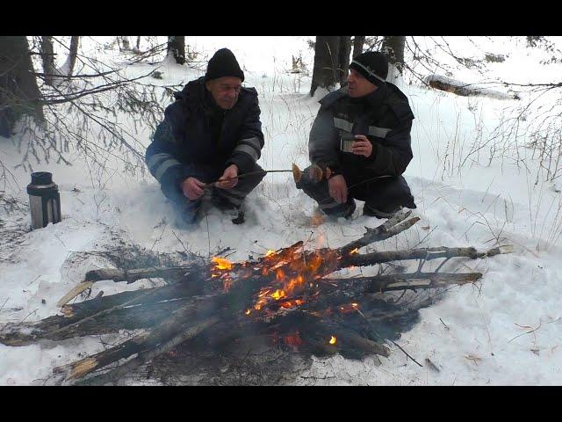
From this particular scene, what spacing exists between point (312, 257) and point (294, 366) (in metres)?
0.78

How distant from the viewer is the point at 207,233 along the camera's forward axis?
13.5 feet

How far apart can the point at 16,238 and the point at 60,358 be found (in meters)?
1.66

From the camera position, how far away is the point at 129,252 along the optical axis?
12.1 feet

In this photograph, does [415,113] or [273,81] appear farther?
[273,81]

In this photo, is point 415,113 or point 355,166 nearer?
point 355,166

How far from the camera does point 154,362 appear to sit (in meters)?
2.46

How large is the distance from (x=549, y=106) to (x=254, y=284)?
799 centimetres

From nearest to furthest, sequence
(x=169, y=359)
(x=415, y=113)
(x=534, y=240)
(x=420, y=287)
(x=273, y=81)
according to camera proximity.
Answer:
(x=169, y=359), (x=420, y=287), (x=534, y=240), (x=415, y=113), (x=273, y=81)

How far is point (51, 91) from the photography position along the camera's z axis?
4.91m

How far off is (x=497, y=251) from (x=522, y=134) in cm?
400

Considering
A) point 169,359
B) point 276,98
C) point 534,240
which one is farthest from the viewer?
point 276,98

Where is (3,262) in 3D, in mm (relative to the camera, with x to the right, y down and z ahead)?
(-2113, 391, 3342)

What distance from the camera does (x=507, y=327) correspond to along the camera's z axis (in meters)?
2.84

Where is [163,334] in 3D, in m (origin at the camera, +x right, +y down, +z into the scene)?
(-0.66, 0.70, 2.48)

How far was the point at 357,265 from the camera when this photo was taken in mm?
3111

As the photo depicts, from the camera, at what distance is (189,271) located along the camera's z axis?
119 inches

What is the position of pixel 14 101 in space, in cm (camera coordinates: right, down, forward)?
(-240, -98, 395)

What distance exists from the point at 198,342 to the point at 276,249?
140 centimetres

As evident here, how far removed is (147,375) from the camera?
2.36 metres

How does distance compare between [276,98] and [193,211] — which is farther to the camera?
[276,98]

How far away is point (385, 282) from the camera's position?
9.84 feet

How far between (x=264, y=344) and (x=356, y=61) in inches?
104
